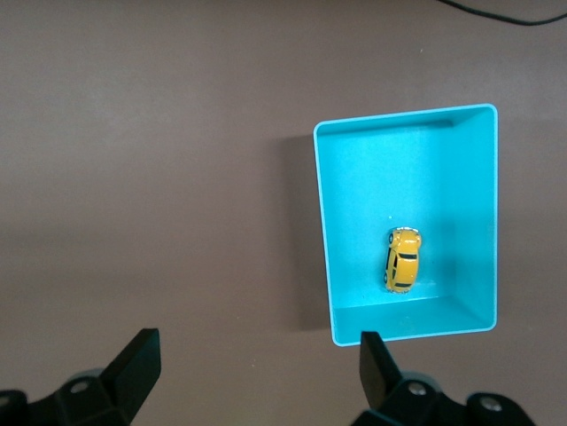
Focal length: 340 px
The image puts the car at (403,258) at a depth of 55.0 centimetres.
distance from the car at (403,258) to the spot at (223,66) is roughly 41.5 centimetres
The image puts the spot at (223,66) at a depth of 53.0 centimetres.
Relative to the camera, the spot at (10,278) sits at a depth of 58.7 centimetres.
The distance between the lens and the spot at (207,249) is 58.0 centimetres.
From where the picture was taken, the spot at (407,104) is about 54.0 centimetres away.
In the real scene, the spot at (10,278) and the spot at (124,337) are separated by 21.9 centimetres, point to point.
